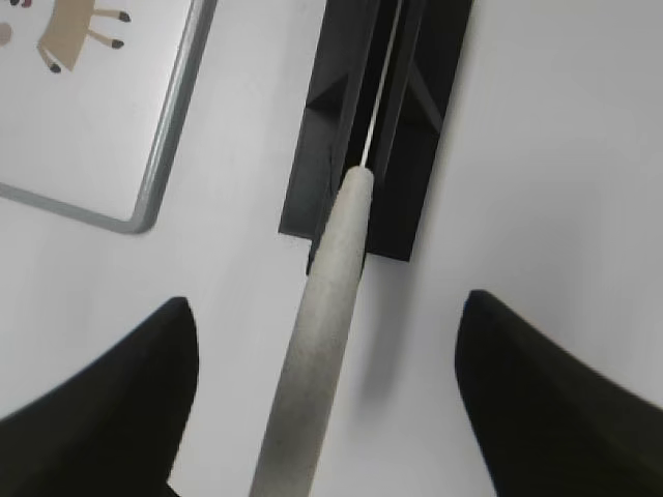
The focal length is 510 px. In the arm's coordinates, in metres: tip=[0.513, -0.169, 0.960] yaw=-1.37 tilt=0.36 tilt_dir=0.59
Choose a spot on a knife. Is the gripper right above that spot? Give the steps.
Knife: at (317, 362)
Spot straight below the gripper: (343, 301)
Error right in the image ≈ -0.008 m
Error up in the image ≈ -0.019 m
Image right, in the arm's axes = (cos(yaw), sin(yaw)) = (cos(-1.37), sin(-1.37)) = (0.199, -0.980)
Image up, in the arm's axes = (-sin(yaw), cos(yaw)) = (0.980, 0.199)
Move = error right × image right + error up × image up = -0.008 × (0.199, -0.980) + (-0.019) × (0.980, 0.199) = (-0.020, 0.004) m
Goal = tip + move = (0.513, -0.169) + (-0.020, 0.004) = (0.493, -0.165) m
Length of the move = √((-0.020)² + 0.004²) = 0.02040 m
Lined up (within 0.02 m)? 0.02040 ≥ 0.02, so no
